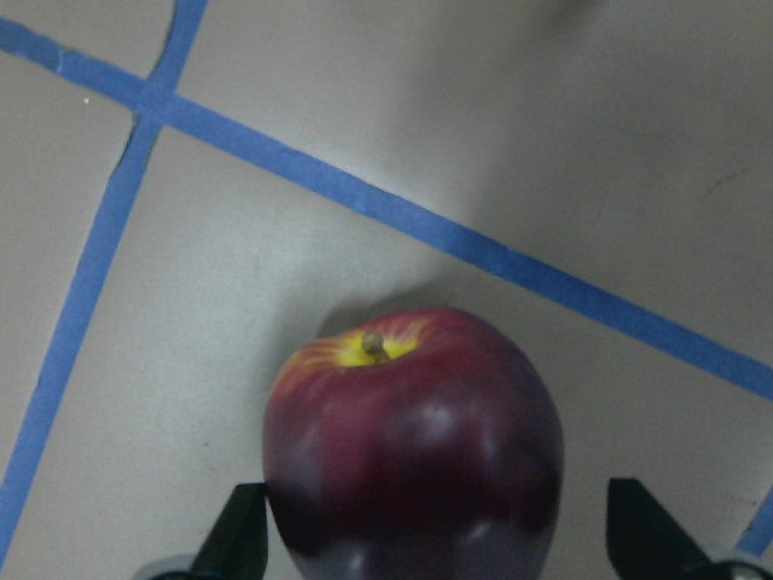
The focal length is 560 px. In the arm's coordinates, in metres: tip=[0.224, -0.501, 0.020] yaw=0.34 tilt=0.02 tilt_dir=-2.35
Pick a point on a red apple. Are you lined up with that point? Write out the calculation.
Red apple: pixel (414, 462)
Where the gripper would land: (433, 493)
Error right in the image ≈ -0.006 m
Error up in the image ≈ 0.023 m
Image right, in the arm's axes = (cos(yaw), sin(yaw)) = (cos(0.34), sin(0.34)) = (0.943, 0.333)
Image up, in the arm's axes = (-sin(yaw), cos(yaw)) = (-0.333, 0.943)
Move = error right × image right + error up × image up = -0.006 × (0.943, 0.333) + 0.023 × (-0.333, 0.943) = (-0.013, 0.020) m
New position = tip + move = (0.224, -0.501) + (-0.013, 0.020) = (0.211, -0.481) m
Length of the move = √((-0.013)² + 0.020²) = 0.024 m
Lined up (within 0.02 m)? 0.024 ≥ 0.02, so no
